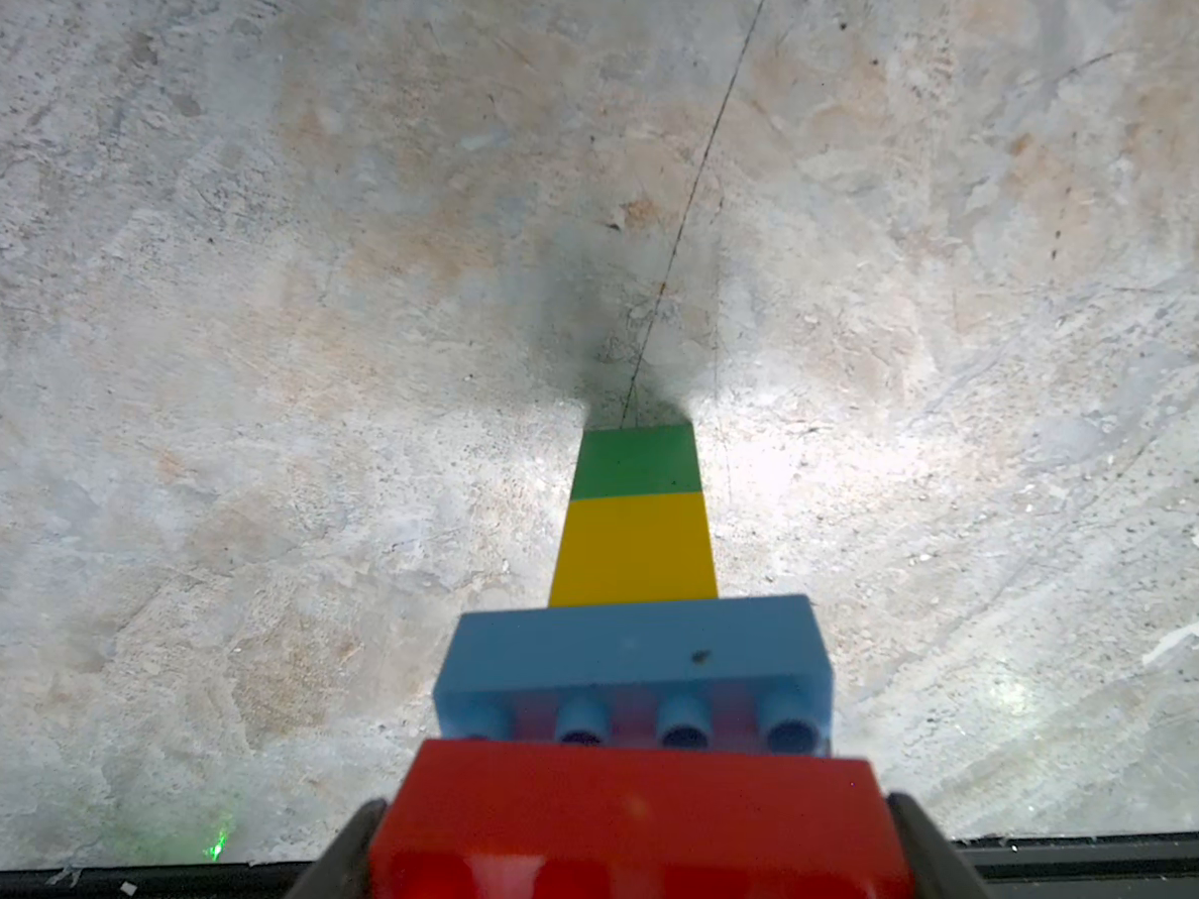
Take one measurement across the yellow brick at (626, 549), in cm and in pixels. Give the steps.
True span ≈ 3.2 cm
Edges: (559, 553), (710, 545)
Apparent span = sqrt((710 - 559)^2 + (553 - 545)^2) = 151 px
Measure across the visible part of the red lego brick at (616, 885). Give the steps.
True span ≈ 6.1 cm
Edges: (373, 885), (911, 885)
Apparent span = 911 - 373 = 538 px
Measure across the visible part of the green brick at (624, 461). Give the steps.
True span ≈ 3.1 cm
Edges: (576, 464), (695, 457)
Apparent span = sqrt((695 - 576)^2 + (464 - 457)^2) = 119 px
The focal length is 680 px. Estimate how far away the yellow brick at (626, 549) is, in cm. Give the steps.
Distance = focal length * true span / apparent span = 680 * 3.2 / 151 = 14.4 cm
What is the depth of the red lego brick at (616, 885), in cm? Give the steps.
Distance = focal length * true span / apparent span = 680 * 6.1 / 538 = 7.7 cm
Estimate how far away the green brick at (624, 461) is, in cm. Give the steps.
Distance = focal length * true span / apparent span = 680 * 3.1 / 119 = 17.7 cm
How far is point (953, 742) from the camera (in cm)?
23.6
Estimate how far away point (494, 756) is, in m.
0.092
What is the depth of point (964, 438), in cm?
19.3
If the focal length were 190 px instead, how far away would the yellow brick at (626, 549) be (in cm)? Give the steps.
Distance = focal length * true span / apparent span = 190 * 3.2 / 151 = 4.0 cm
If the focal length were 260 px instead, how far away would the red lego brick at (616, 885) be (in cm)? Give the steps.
Distance = focal length * true span / apparent span = 260 * 6.1 / 538 = 2.9 cm
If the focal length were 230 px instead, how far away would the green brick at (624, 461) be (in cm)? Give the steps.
Distance = focal length * true span / apparent span = 230 * 3.1 / 119 = 6.0 cm
